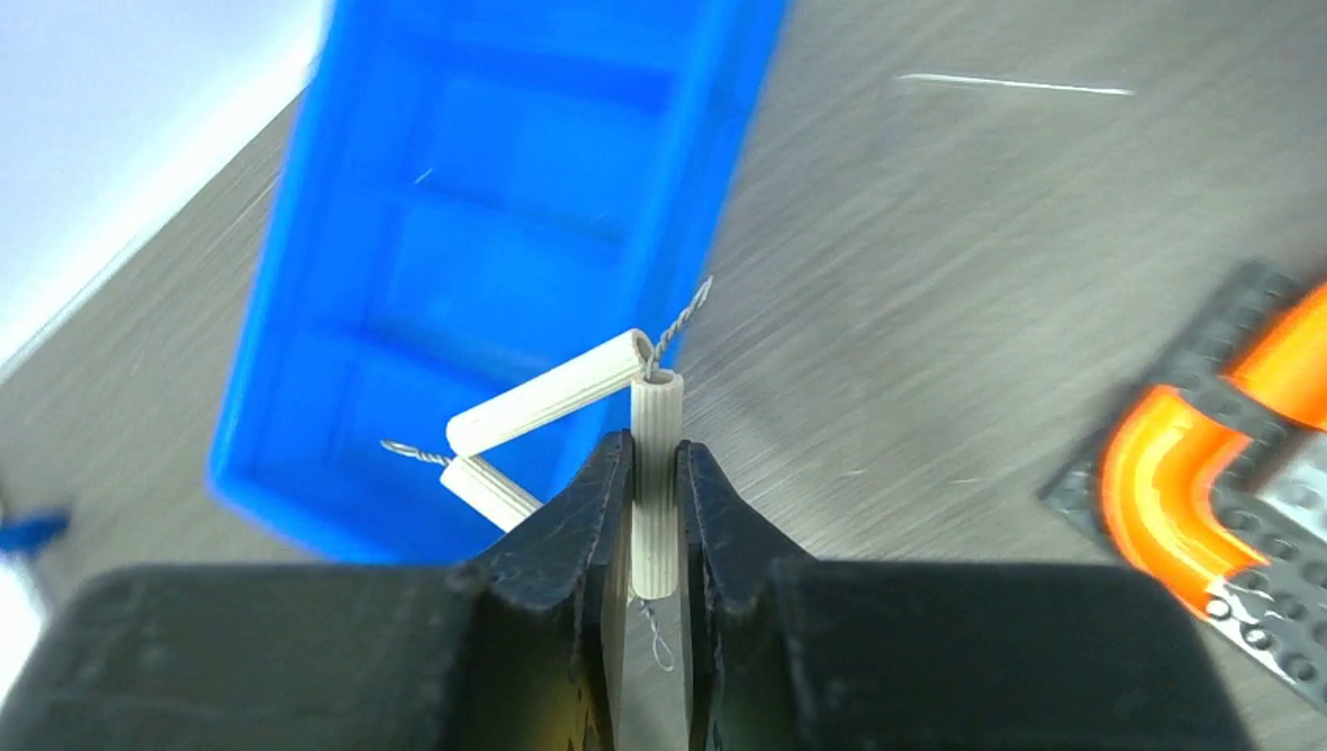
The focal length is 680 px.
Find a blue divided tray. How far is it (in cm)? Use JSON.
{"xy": [514, 147], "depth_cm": 37.9}
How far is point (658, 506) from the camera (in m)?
0.147
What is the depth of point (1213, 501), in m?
0.257
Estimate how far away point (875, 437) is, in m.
0.316
